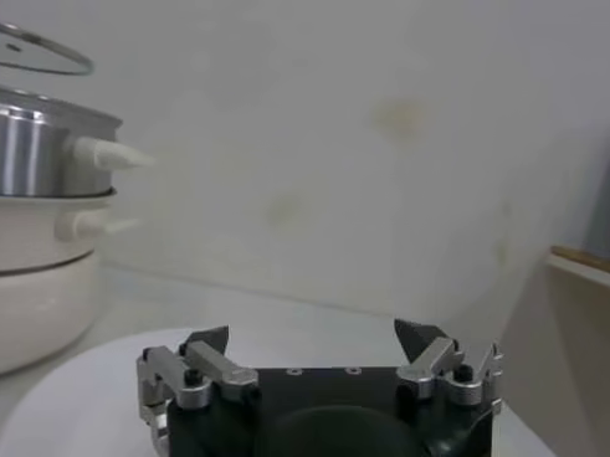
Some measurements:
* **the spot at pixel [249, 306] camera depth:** 59.1 centimeters
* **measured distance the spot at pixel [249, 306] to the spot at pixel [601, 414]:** 66.0 centimeters
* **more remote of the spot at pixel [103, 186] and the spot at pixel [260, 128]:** the spot at pixel [260, 128]
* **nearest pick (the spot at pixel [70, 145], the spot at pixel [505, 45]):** the spot at pixel [70, 145]
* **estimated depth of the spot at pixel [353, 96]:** 63.9 centimeters
